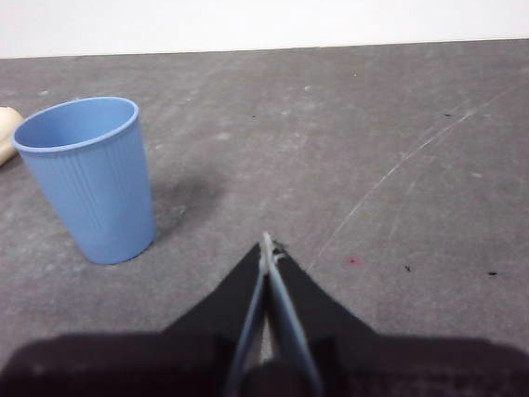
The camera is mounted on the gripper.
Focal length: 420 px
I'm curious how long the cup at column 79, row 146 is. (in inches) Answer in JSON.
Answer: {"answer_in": 4.8}
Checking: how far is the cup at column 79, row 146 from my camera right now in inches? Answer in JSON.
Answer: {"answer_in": 10.0}
